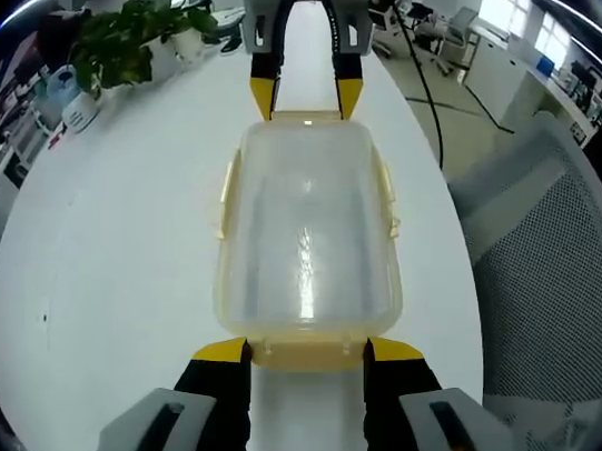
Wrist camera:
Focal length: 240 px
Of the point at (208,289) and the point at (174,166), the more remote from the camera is the point at (174,166).
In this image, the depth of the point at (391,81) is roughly 38.1 cm.
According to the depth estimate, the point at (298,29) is 57.6 cm from the camera.
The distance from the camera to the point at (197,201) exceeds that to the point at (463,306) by 6.9 cm.
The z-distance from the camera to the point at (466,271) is 20.2 cm.
